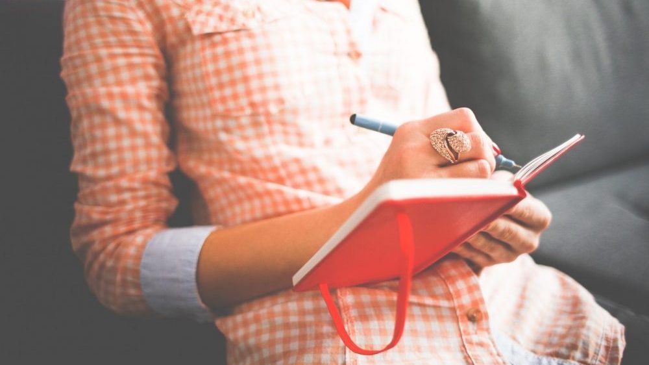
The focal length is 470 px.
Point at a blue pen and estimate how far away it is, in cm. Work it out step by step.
Pixel: (393, 127)
Opposite edges: (349, 117), (519, 167)
Size in the image = sqrt((519 - 349)^2 + (167 - 117)^2) = 177 px
Physical size: about 14.7 cm
Depth = focal length * physical size / size in the image = 470 * 14.7 / 177 = 39.0 cm
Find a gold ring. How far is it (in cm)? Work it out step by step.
Pixel: (450, 143)
Opposite edges: (430, 136), (470, 150)
Size in the image = sqrt((470 - 430)^2 + (150 - 136)^2) = 42 px
Physical size: about 3.0 cm
Depth = focal length * physical size / size in the image = 470 * 3.0 / 42 = 33.6 cm
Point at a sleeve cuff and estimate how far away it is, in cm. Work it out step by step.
Pixel: (174, 273)
Opposite edges: (174, 228), (174, 316)
Size in the image = 316 - 228 = 88 px
Physical size: about 7.9 cm
Depth = focal length * physical size / size in the image = 470 * 7.9 / 88 = 42.2 cm
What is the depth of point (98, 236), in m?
0.428
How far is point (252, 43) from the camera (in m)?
0.421
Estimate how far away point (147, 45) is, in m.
0.420
